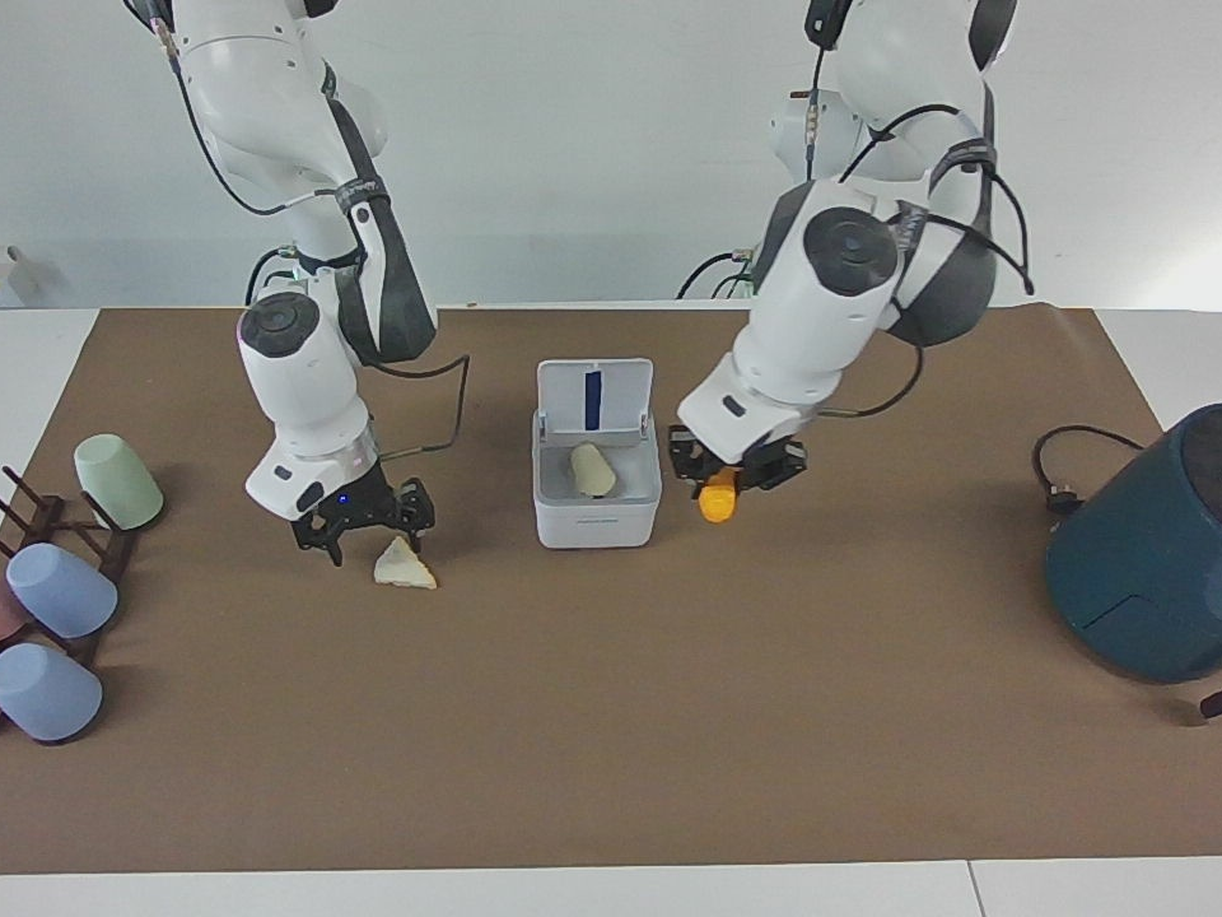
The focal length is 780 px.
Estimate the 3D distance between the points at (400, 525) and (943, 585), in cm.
66.4
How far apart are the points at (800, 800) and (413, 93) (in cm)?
147.4
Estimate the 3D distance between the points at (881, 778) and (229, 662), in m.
0.735
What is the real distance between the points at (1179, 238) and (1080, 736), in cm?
173.3
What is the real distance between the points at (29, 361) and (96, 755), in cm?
63.5
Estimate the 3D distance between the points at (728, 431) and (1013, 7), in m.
0.563
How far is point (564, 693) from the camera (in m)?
0.882
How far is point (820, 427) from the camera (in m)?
1.110
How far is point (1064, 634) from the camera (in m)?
0.932
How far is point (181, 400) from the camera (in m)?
1.115
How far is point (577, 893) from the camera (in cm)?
76.8
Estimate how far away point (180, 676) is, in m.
0.885
